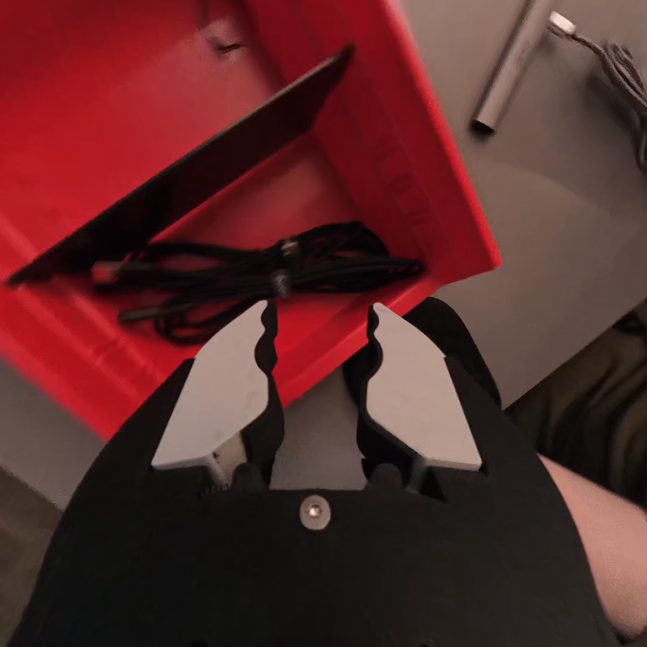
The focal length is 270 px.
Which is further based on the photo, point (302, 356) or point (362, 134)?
point (302, 356)

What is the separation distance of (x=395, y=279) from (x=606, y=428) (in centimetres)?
34.5

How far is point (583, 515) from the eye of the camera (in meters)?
0.22

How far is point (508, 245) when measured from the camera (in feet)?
0.88

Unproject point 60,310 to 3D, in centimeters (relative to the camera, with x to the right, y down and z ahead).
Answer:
(-13.7, -0.7, 14.1)

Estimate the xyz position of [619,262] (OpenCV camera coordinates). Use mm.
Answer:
(329, -67, 301)

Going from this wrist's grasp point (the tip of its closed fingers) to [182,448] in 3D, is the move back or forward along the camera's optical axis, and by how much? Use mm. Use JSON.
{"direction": "back", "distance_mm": 79}

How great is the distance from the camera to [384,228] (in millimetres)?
217

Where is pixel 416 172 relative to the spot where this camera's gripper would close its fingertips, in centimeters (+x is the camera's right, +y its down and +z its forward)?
(5.3, -7.7, 1.1)

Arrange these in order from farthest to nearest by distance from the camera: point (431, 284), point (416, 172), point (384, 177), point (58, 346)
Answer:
1. point (431, 284)
2. point (384, 177)
3. point (416, 172)
4. point (58, 346)

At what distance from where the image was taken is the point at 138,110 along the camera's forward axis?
18.2cm

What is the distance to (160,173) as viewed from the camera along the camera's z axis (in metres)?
0.13

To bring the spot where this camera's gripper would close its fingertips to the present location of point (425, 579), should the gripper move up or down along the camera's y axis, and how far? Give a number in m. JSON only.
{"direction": "down", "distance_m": 0.049}

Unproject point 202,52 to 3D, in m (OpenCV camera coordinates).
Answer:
(-0.081, -0.182, 0.183)

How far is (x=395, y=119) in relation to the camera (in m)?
0.14

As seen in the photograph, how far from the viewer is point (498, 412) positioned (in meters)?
0.07

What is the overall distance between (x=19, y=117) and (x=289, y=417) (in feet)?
0.93

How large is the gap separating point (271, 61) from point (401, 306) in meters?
0.20

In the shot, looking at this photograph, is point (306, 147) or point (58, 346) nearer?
point (58, 346)

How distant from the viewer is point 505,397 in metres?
0.31

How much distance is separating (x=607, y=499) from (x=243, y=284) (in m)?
0.35

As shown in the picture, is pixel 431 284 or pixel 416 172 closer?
pixel 416 172

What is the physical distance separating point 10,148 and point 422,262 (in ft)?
0.92

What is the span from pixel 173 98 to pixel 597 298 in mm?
445

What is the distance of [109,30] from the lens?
170 millimetres

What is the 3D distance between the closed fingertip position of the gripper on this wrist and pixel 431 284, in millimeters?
102

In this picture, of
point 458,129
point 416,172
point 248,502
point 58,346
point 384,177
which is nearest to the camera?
point 248,502
